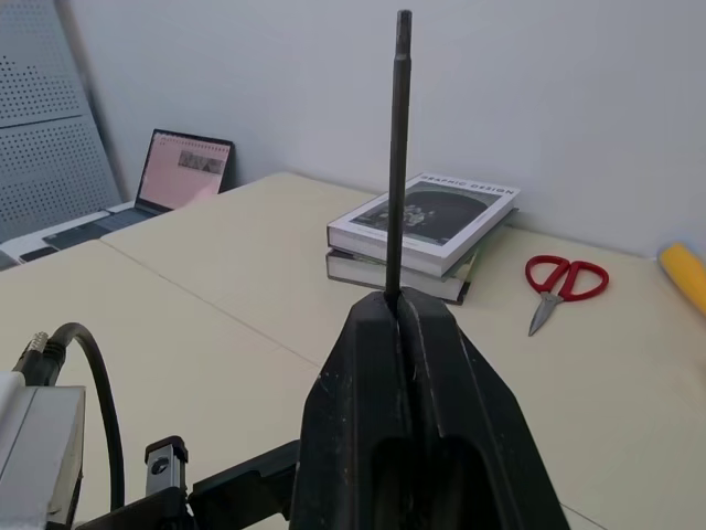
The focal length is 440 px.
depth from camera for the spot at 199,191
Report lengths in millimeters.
1029 millimeters
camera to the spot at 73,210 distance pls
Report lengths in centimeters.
132.5 centimeters
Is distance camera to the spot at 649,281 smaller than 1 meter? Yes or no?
Yes
